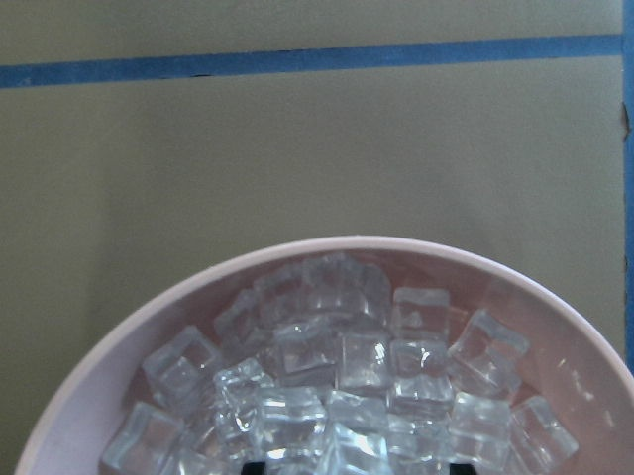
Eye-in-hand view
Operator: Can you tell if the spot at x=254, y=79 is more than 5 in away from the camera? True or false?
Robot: true
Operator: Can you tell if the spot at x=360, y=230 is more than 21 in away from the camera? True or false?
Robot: false
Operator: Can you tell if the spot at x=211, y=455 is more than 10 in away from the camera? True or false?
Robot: false
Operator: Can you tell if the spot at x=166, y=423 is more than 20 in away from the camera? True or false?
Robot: false
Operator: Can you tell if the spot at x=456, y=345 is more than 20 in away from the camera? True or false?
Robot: false
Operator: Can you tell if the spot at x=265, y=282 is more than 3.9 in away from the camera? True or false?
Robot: true
